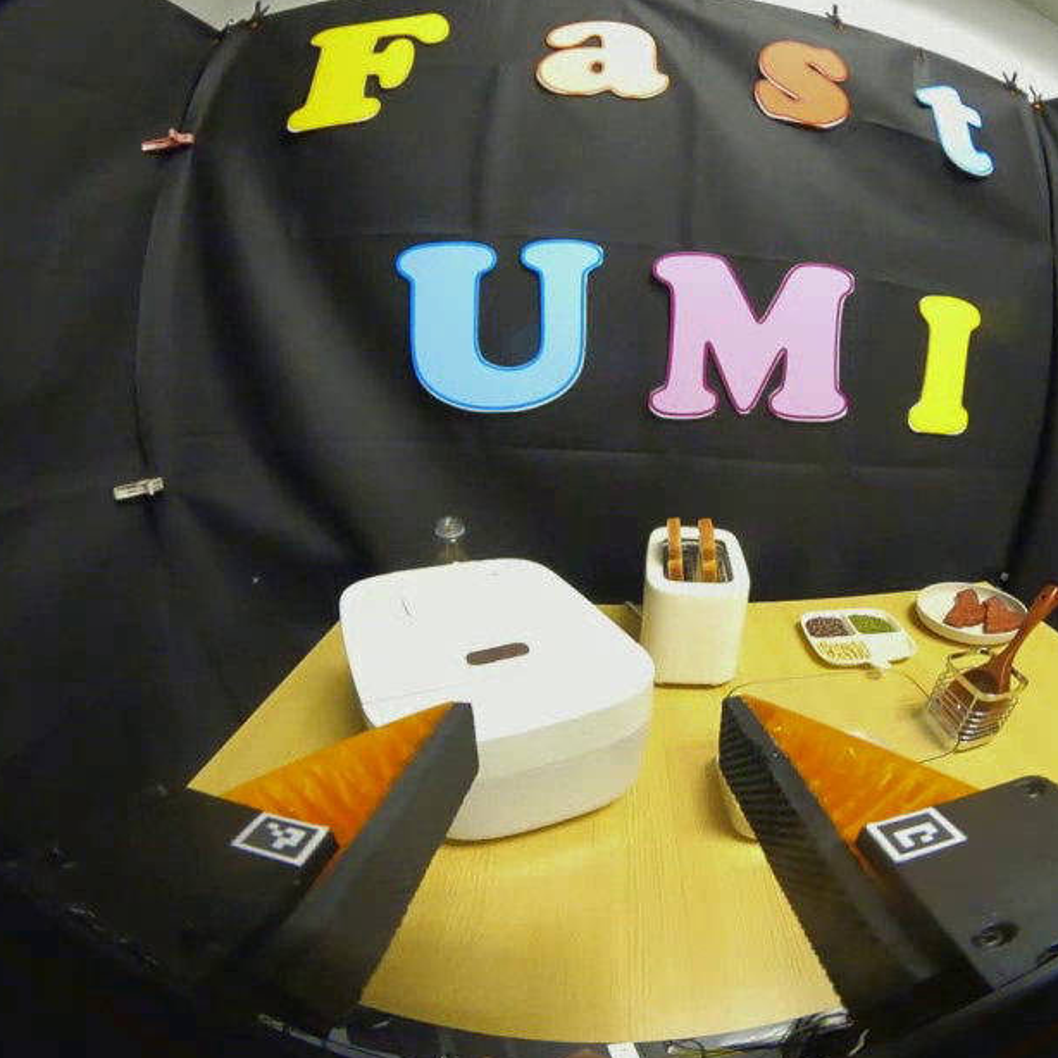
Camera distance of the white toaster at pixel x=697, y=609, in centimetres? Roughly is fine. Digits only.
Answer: 59
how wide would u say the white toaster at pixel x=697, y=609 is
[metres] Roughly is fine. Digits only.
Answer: 0.12
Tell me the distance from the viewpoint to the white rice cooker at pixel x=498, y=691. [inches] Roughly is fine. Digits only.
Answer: 14
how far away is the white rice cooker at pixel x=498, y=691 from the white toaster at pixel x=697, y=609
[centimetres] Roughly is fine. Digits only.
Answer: 30
